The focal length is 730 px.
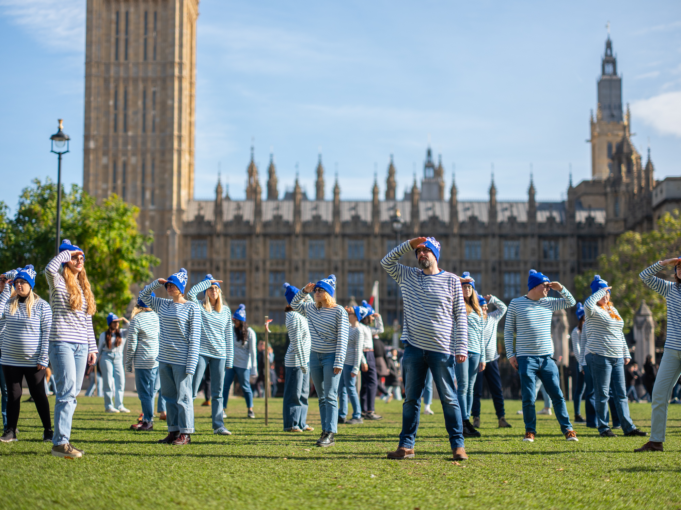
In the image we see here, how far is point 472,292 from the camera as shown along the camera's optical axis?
9211 mm

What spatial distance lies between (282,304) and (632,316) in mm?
23805

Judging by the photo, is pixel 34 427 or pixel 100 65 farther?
pixel 100 65

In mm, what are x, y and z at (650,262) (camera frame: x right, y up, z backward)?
(14736, -380, -34812)

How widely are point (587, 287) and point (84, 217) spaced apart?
2944 centimetres

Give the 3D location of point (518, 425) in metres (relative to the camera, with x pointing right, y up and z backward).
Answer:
(2.60, -2.50, -10.73)

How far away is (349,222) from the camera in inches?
2048

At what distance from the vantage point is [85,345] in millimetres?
6941

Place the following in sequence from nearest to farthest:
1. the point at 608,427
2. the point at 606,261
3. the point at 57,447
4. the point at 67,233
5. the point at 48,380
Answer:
1. the point at 57,447
2. the point at 608,427
3. the point at 48,380
4. the point at 67,233
5. the point at 606,261

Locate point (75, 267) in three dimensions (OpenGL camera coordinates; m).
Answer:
(-2.45, -0.12, -6.78)

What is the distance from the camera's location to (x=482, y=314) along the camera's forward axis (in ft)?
32.1

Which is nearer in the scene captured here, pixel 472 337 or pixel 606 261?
pixel 472 337

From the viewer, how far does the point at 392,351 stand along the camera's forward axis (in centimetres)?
2083

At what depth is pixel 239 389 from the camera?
21.8 m

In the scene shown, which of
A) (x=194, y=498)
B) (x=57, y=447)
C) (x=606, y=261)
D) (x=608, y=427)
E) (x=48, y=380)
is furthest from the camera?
(x=606, y=261)

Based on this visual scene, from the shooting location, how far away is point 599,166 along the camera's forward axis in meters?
68.2

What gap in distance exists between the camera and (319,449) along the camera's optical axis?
7.38 metres

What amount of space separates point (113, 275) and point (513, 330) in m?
28.0

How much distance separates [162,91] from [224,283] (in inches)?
606

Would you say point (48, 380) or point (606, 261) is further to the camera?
point (606, 261)

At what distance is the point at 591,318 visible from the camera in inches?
361

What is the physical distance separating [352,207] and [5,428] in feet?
158

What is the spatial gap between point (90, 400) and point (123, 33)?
144 feet
